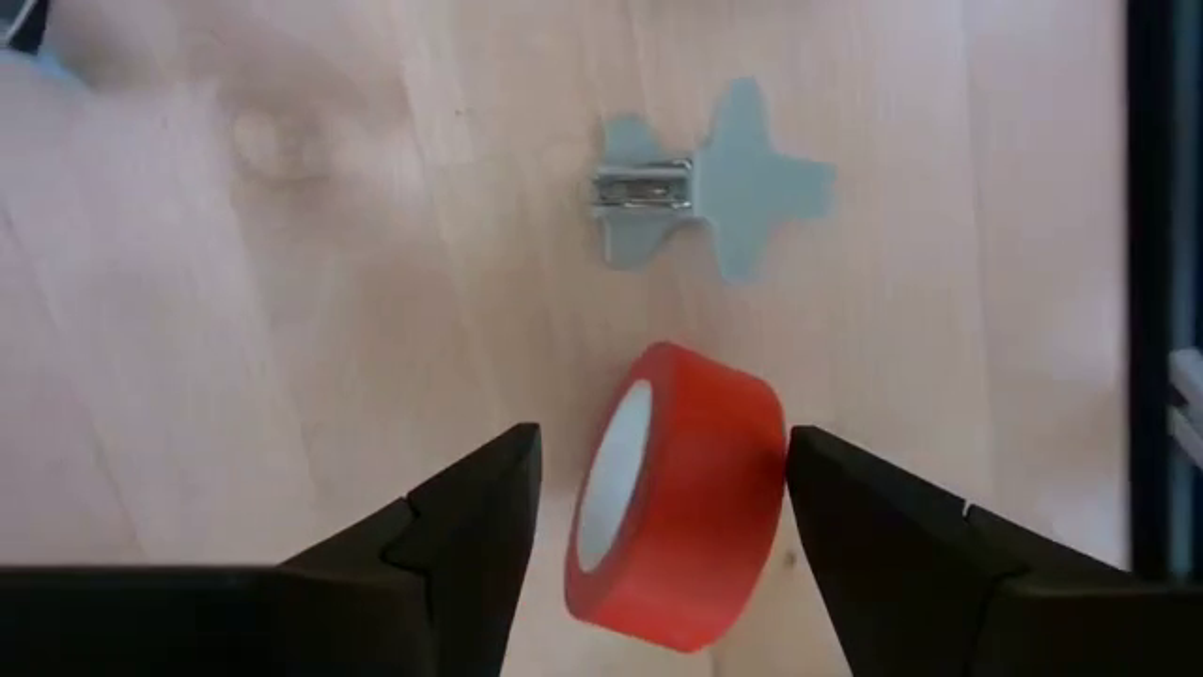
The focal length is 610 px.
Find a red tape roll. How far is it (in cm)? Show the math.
Position in the image: (679, 501)
Edge pixels: (632, 634), (732, 368)
Apparent size = sqrt((732 - 632)^2 + (634 - 368)^2) = 284 px
Physical size: about 5.3 cm
Distance from the camera = focal length * physical size / apparent size = 610 * 5.3 / 284 = 11.4 cm
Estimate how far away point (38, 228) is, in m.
0.145
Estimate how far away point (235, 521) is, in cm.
16.5
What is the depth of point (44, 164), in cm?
14.3
